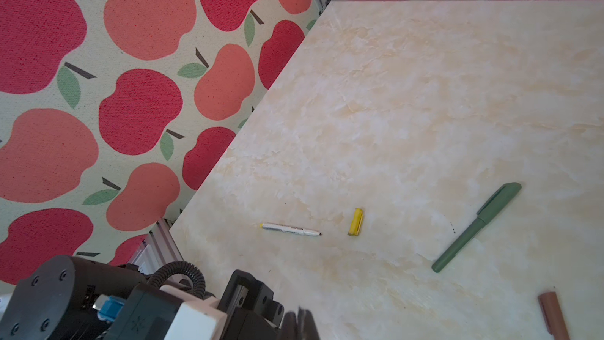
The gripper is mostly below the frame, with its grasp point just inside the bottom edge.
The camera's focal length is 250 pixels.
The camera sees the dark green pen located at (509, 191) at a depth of 308 mm.
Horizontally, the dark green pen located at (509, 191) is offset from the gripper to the right.
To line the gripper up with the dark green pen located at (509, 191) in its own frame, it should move 257 mm to the right and 59 mm down.
